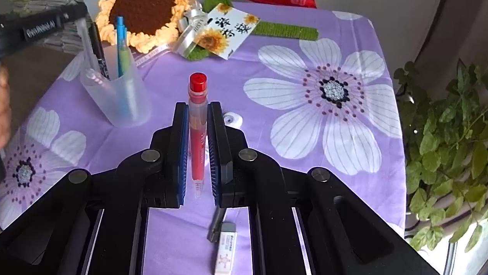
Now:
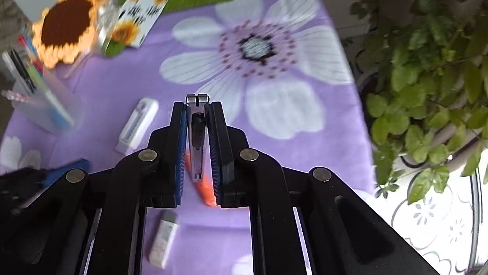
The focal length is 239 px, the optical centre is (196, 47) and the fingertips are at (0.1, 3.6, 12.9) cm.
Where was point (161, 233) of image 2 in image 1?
[223, 244]
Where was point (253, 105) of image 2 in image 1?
[328, 140]
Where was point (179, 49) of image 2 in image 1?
[265, 73]
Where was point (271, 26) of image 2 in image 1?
[348, 75]
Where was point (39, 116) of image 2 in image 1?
[105, 100]
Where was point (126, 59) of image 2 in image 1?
[207, 67]
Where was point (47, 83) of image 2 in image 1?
[132, 71]
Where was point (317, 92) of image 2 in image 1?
[377, 140]
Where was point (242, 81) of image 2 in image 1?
[320, 117]
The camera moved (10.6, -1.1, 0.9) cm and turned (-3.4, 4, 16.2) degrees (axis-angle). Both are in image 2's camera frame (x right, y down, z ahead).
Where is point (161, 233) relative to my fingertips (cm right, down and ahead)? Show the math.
Same point in image 1: (223, 244)
Lens distortion: too large to triangulate
Depth by eye ≈ 17.7 cm
Right of the camera ≈ -3.4 cm
Down from the camera ≈ 18.0 cm
Offset = (right, down, depth) − fingertips = (-3.4, 18.0, 17.7) − (0.1, 3.6, 12.9) = (-3.5, 14.4, 4.8) cm
Between the fingers? no
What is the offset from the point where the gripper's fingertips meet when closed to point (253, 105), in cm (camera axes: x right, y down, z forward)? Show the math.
Same point in image 1: (328, 140)
Lens distortion: too large to triangulate
Depth by eye ≈ 25.5 cm
Right of the camera ≈ 6.3 cm
Down from the camera ≈ 6.4 cm
Offset = (right, down, depth) − fingertips = (6.3, 6.4, 25.5) − (0.1, 3.6, 12.9) = (6.2, 2.8, 12.6) cm
Between the fingers? no
